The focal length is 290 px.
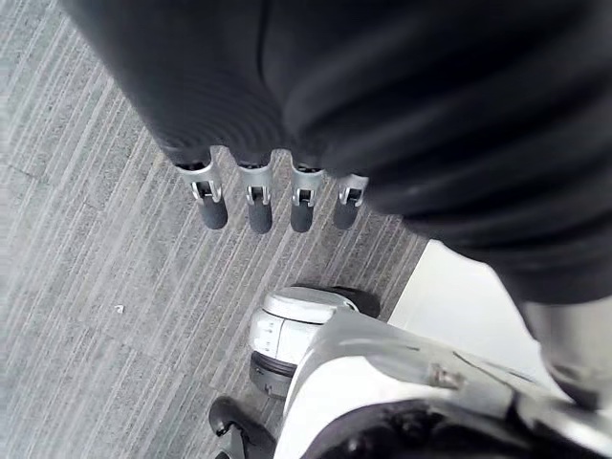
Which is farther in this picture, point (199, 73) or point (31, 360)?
point (31, 360)

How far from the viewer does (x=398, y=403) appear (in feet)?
0.320

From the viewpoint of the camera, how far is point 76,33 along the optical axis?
55.0 centimetres

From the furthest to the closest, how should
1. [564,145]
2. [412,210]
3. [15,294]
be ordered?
[15,294], [412,210], [564,145]

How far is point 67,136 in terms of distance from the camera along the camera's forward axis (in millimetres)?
548

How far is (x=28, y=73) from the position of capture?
0.545m

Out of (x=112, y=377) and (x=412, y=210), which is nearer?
(x=412, y=210)

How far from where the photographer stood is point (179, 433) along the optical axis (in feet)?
1.842

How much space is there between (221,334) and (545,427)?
56.2 cm

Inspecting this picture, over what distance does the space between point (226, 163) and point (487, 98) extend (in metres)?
0.563

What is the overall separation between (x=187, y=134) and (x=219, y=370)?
57.1cm

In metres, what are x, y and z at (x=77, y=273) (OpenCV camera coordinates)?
(-0.454, 0.065, 0.551)

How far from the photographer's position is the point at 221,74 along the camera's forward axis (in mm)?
63

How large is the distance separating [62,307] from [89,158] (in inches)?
11.38

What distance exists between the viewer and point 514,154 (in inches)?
2.09

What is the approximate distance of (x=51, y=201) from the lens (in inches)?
21.53

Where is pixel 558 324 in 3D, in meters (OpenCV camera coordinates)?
(0.060, 0.021, 0.072)

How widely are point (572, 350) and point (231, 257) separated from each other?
1.752ft

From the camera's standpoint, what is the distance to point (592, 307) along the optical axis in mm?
66

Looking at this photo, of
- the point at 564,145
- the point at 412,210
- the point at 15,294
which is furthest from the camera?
the point at 15,294

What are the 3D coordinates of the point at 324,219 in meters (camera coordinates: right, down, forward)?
(0.017, -0.038, 0.562)

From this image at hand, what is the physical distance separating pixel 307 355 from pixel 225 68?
0.169m

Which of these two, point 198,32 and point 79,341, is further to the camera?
point 79,341
